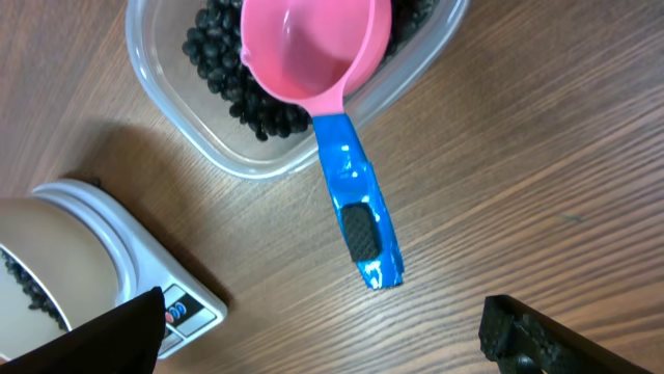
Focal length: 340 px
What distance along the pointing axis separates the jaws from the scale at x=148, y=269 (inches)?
Approx. 7.3in
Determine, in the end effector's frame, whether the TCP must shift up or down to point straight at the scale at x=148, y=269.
Down
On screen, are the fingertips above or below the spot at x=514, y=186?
Below
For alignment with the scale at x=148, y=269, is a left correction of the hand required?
Yep
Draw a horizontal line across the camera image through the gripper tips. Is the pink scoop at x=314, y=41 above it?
Yep
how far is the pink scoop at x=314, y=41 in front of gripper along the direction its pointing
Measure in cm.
Approx. 11.0cm
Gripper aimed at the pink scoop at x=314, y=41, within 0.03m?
Nope
